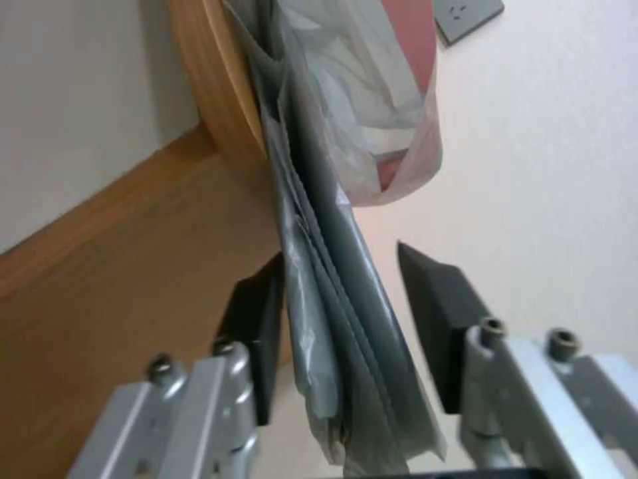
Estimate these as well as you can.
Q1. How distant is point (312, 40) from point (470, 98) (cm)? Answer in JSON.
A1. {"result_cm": 40.4}

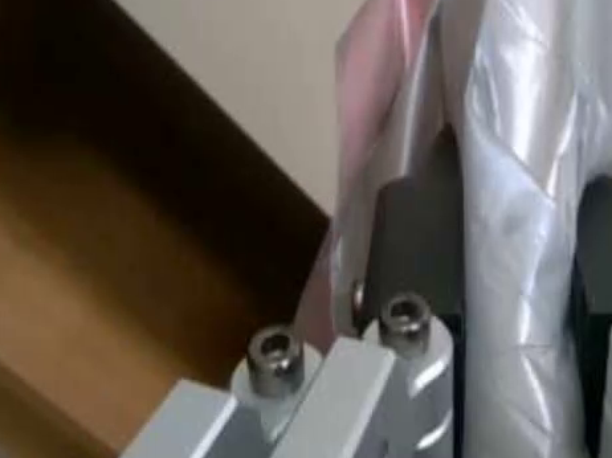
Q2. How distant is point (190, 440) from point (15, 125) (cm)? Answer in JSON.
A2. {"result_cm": 56.0}

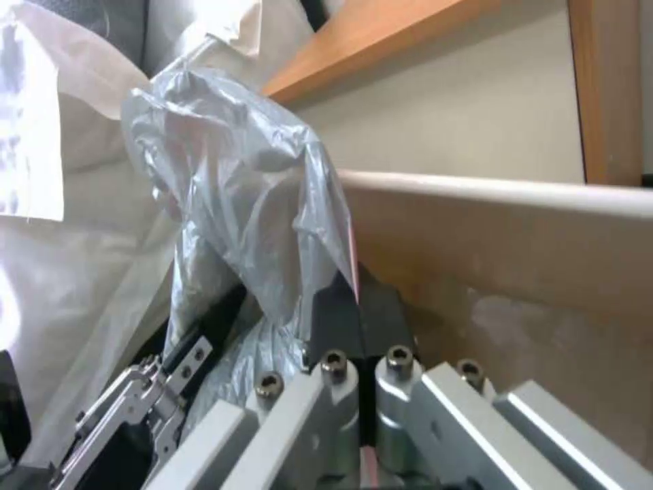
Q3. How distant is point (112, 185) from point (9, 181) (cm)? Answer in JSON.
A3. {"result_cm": 8.4}

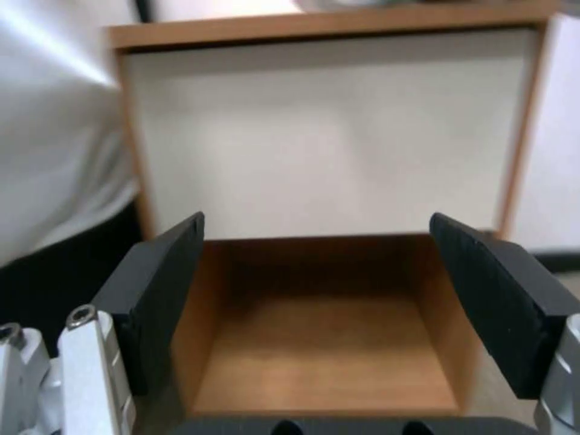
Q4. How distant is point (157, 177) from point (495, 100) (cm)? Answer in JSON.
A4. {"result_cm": 34.4}

